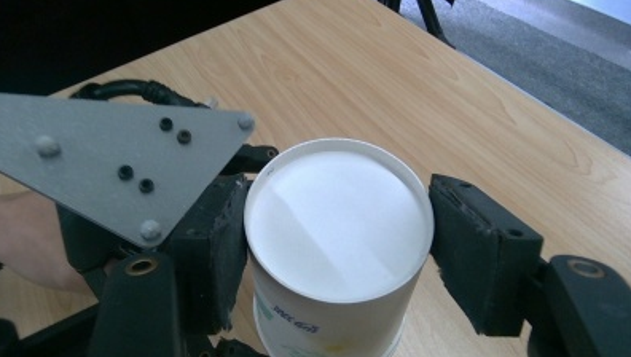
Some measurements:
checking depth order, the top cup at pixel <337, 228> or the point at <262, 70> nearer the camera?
The top cup at pixel <337, 228>.

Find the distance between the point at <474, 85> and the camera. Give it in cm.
41 cm.

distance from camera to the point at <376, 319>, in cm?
9 cm.

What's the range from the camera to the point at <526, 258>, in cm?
7 cm.

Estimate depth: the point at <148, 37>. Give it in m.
1.19 m.

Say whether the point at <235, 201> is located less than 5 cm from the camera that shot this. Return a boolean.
False

